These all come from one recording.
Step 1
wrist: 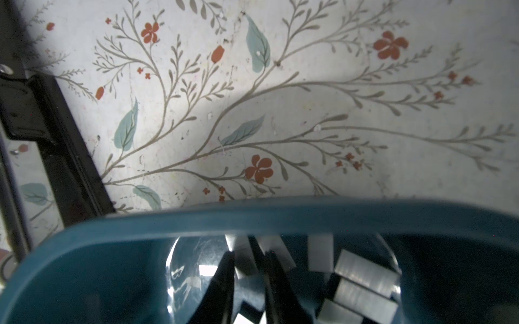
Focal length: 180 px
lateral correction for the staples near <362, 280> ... right
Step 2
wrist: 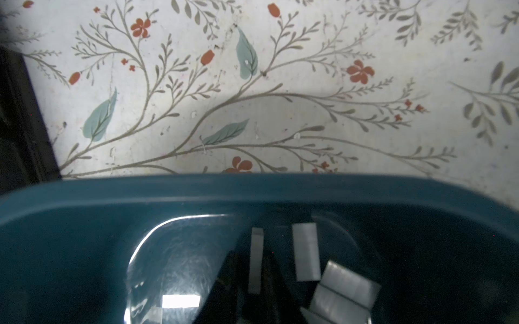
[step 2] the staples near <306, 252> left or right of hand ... right
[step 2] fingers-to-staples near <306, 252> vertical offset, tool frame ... 6mm up
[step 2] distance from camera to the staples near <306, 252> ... 91mm
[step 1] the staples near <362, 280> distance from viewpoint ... 90mm
